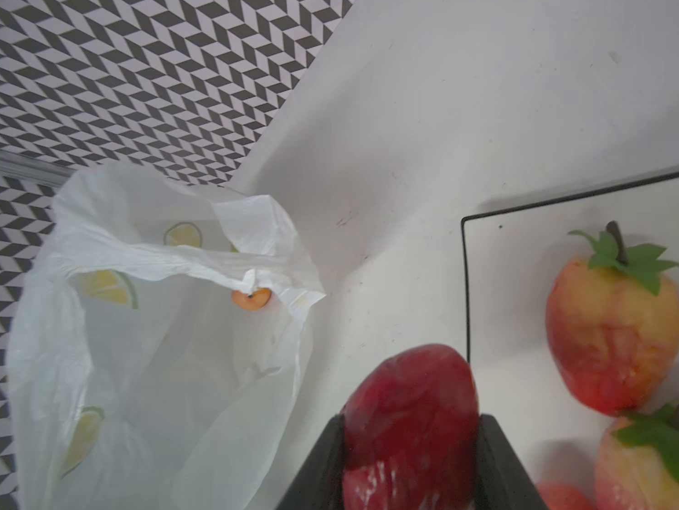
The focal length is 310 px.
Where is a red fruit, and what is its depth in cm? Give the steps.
Pixel: (412, 407)
Endpoints: (344, 432), (476, 432)
Apparent size = 476 - 344 = 132 px
Actual size ≈ 3.5 cm
Depth = focal length · actual size / apparent size = 310 · 3.5 / 132 = 8.2 cm
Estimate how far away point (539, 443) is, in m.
0.169
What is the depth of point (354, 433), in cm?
8.0
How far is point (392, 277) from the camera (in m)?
0.273
